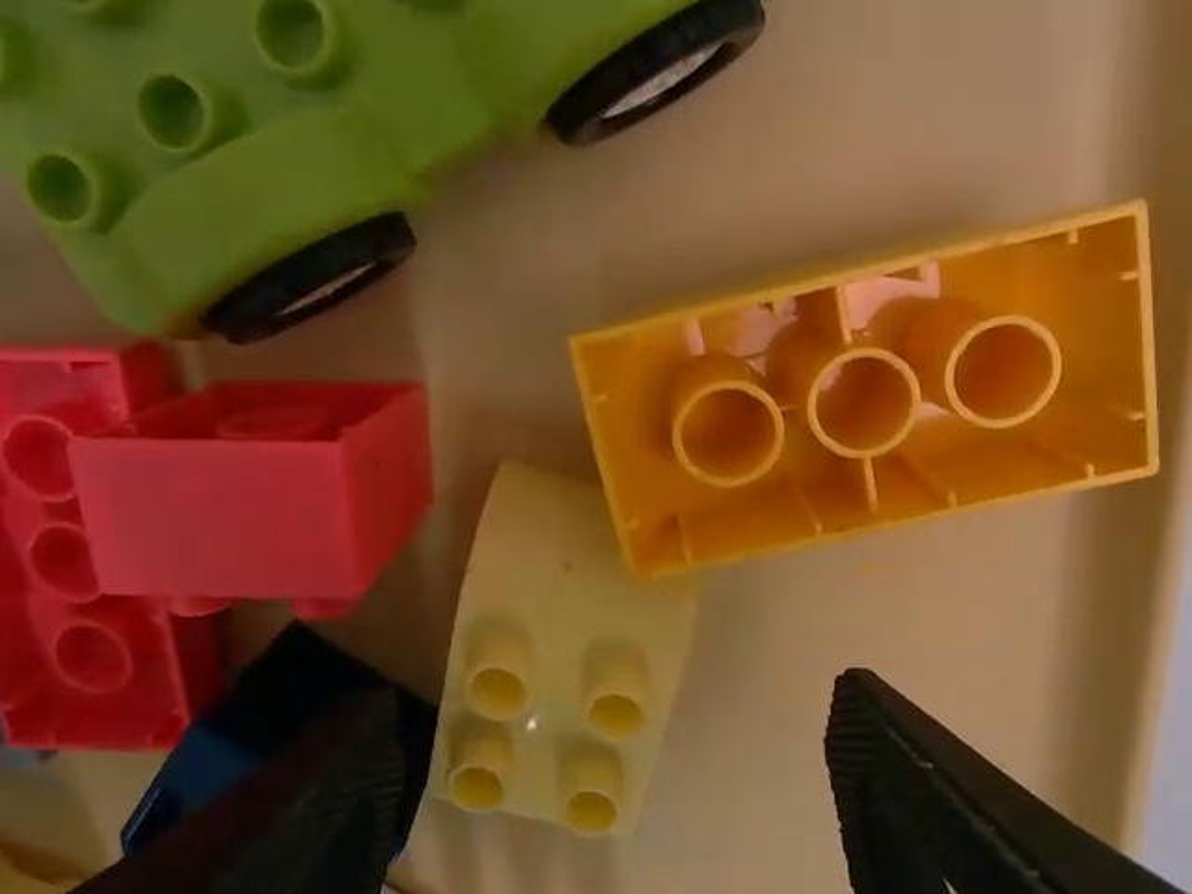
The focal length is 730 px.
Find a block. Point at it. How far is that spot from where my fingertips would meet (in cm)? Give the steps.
Where the fingertips would meet: pixel (615, 717), depth ≈ 9.5 cm
Block: pixel (801, 410), depth ≈ 9.0 cm
Forward = object depth − fingertip depth = 9.0 − 9.5 = -0.5 cm
Right of the fingertips ≈ 2.3 cm
Down from the fingertips ≈ -4.0 cm
Total distance = √(forward² + right² + down²) = √((-0.5)² + 2.3² + (-4.0)²) = 4.6 cm
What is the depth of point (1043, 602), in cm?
11.6
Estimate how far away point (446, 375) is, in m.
0.112
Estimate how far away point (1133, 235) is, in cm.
7.9
